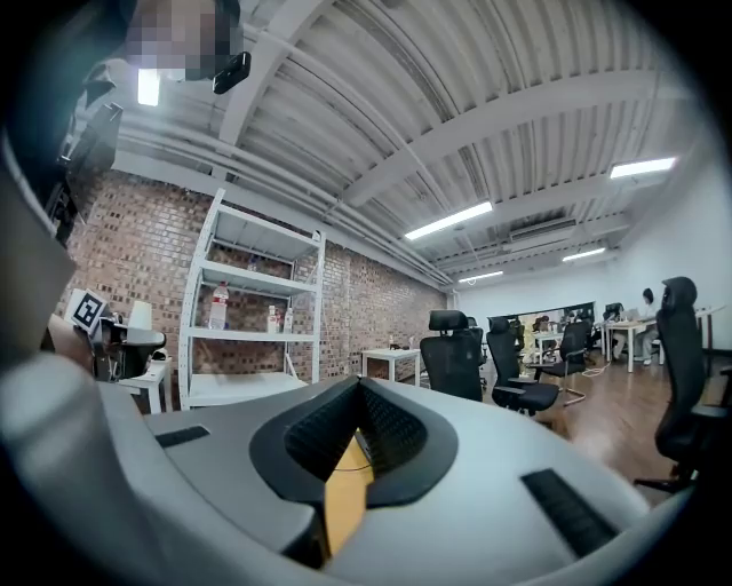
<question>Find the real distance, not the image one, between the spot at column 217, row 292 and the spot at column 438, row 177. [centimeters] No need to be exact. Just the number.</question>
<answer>253</answer>
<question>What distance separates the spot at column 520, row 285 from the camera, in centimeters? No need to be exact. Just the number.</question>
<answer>313</answer>
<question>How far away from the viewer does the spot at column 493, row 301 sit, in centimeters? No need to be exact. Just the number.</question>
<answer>357</answer>
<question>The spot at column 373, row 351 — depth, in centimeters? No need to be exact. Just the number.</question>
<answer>240</answer>
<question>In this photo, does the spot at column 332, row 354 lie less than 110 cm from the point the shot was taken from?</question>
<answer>No.</answer>
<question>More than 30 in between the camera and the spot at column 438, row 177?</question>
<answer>Yes.</answer>
